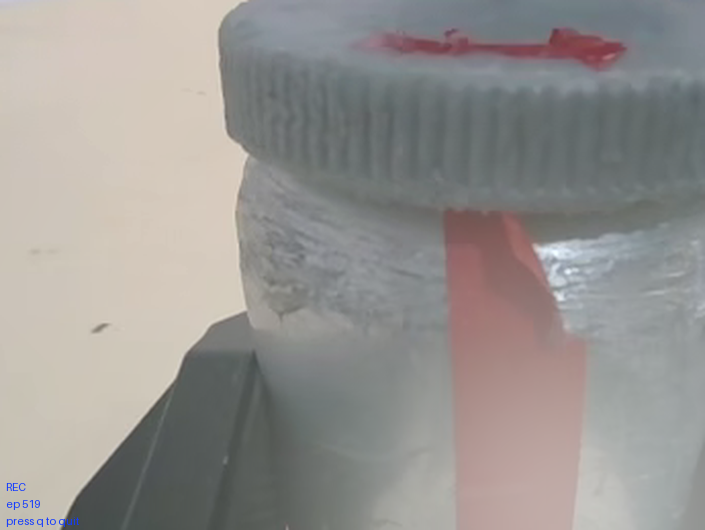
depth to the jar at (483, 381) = 59 mm
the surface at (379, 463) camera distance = 65 mm
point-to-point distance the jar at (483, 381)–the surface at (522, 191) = 14 mm
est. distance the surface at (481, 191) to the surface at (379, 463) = 24 mm
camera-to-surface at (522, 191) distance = 55 mm
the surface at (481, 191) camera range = 56 mm
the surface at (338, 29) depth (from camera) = 65 mm
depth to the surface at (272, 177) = 66 mm
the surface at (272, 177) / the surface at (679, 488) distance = 44 mm
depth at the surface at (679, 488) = 69 mm
